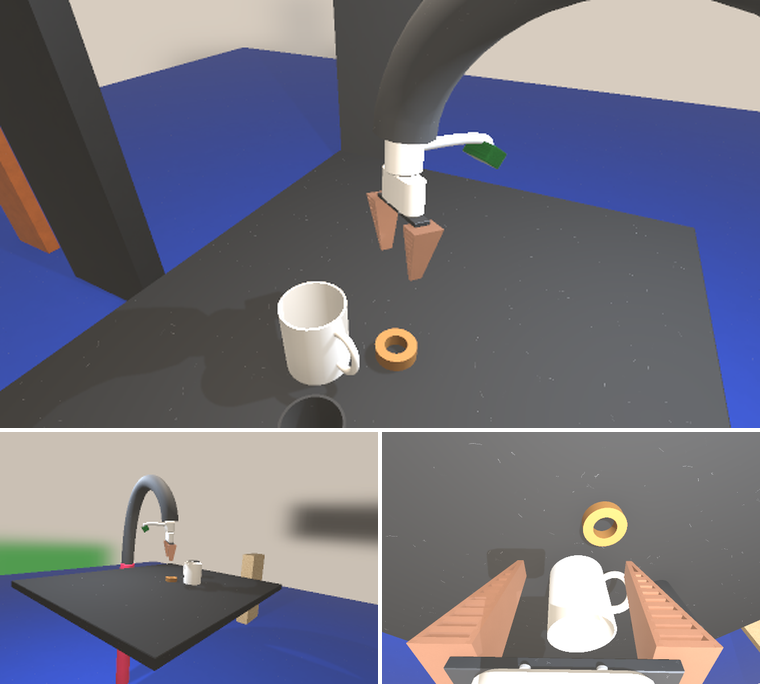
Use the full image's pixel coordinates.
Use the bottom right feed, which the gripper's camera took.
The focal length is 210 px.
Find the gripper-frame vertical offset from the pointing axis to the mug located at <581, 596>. Down: 8.1 cm
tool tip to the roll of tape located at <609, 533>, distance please Around 12.9 cm
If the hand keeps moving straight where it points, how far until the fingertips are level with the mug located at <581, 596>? Around 4.8 cm
